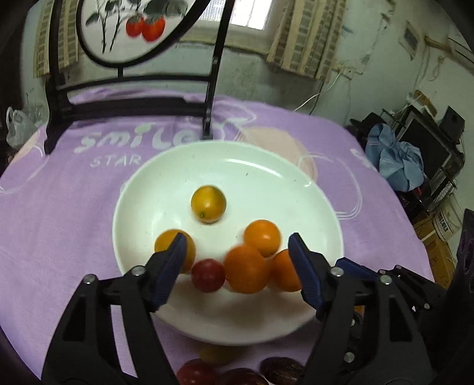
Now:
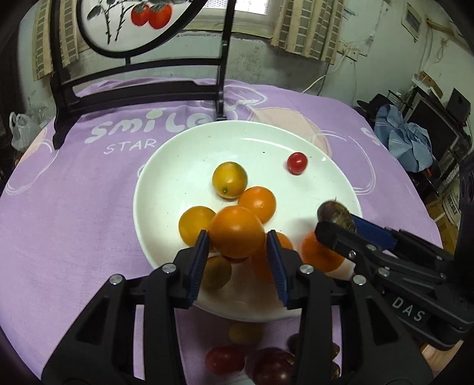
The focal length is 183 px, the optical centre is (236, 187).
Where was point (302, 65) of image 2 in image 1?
[296, 82]
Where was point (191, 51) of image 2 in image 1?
[188, 64]
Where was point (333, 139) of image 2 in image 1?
[320, 161]
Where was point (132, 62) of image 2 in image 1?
[124, 74]
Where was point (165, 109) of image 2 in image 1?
[154, 124]
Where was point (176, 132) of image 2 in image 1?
[161, 149]
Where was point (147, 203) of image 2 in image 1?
[126, 222]
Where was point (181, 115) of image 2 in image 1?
[169, 131]
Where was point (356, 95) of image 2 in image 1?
[349, 113]
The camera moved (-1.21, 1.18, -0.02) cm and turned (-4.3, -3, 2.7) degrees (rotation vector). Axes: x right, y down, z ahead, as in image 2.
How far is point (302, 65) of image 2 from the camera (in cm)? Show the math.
Match in image 1: (296, 82)
Lens distortion: too large to triangulate
Depth by eye: about 77.6 cm
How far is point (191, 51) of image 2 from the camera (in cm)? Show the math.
Match in image 1: (188, 64)
Lens distortion: too large to triangulate
Depth by eye: about 67.8 cm
